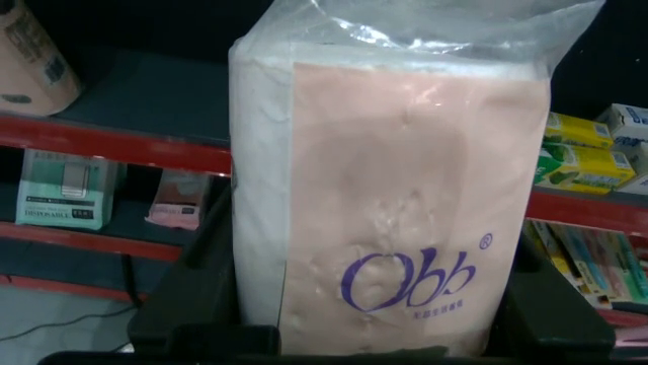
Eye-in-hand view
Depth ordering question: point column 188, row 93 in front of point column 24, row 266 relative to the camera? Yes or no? yes
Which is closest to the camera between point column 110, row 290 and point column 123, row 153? Comparing point column 110, row 290 and point column 123, row 153, the smaller distance from the camera belongs to point column 123, row 153.
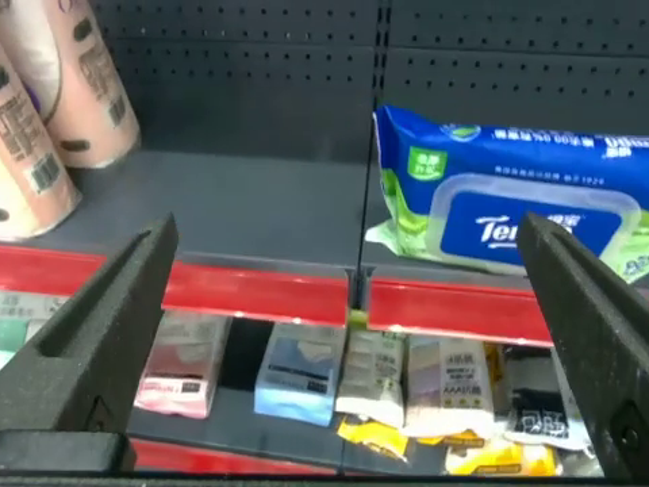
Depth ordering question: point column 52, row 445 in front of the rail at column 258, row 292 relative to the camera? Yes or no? yes
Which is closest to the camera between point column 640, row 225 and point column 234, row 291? Comparing point column 640, row 225 and point column 234, row 291, the smaller distance from the camera belongs to point column 640, row 225.
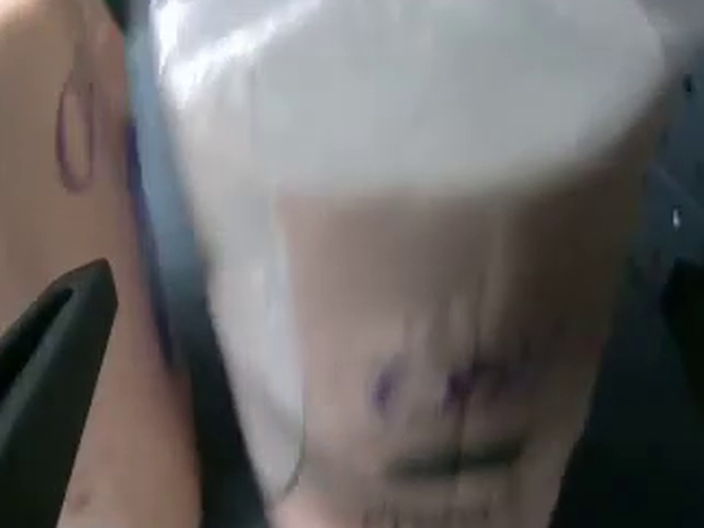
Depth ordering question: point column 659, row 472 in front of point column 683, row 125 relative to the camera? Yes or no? yes
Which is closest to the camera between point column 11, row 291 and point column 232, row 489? Comparing point column 11, row 291 and point column 232, row 489, the smaller distance from the camera belongs to point column 11, row 291.
